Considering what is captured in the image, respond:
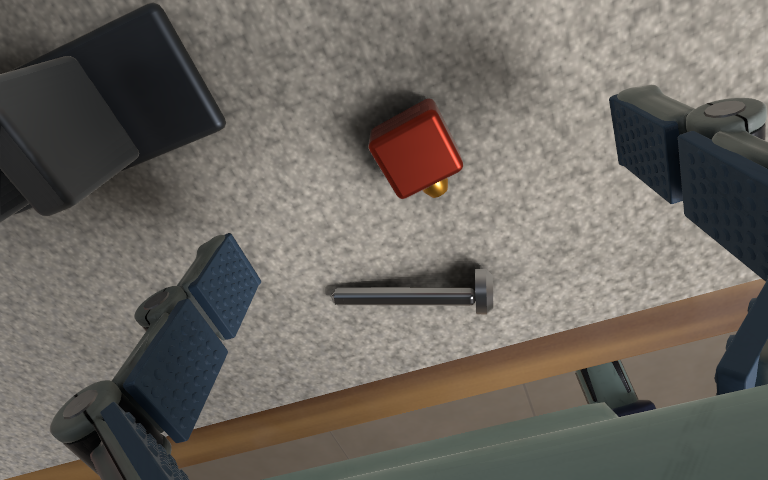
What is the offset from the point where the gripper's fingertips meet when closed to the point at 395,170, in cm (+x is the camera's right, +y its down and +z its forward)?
(-0.7, -1.3, 1.6)

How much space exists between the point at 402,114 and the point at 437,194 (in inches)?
1.40

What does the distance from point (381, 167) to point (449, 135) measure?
0.029 m

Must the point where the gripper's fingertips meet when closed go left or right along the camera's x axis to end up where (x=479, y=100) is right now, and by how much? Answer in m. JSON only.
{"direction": "right", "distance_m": 0.028}

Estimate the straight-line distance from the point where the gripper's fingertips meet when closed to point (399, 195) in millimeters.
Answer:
22

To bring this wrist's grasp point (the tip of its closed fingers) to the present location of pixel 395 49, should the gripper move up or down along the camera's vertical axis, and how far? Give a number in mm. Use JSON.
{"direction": "up", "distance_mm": 59}

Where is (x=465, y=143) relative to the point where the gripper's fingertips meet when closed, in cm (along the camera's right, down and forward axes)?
(2.4, -2.7, 3.2)

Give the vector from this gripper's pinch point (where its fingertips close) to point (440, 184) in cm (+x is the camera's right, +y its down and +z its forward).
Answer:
(1.2, -0.8, 2.4)

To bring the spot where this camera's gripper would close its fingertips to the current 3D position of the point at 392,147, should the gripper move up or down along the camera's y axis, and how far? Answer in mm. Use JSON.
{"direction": "up", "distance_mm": 21}

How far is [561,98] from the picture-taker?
7.53 inches

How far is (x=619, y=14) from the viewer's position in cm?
17.5

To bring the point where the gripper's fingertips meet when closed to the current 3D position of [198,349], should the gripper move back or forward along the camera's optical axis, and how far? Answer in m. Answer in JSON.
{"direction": "back", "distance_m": 0.029}

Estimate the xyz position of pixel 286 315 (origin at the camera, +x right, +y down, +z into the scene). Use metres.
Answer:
(-0.052, 0.040, 0.252)

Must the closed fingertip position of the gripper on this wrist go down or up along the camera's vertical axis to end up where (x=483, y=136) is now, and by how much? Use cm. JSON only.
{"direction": "up", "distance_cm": 2.9}

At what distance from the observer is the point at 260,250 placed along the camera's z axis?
0.759ft

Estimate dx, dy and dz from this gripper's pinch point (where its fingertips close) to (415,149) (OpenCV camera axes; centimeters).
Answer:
(0.1, -2.0, 1.1)

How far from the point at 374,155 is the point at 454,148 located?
0.102 ft

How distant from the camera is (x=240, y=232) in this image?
22.6 cm

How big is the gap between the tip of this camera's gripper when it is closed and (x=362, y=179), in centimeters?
4.8

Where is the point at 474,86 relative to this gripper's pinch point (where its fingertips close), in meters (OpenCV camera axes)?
(0.025, -0.047, 0.020)
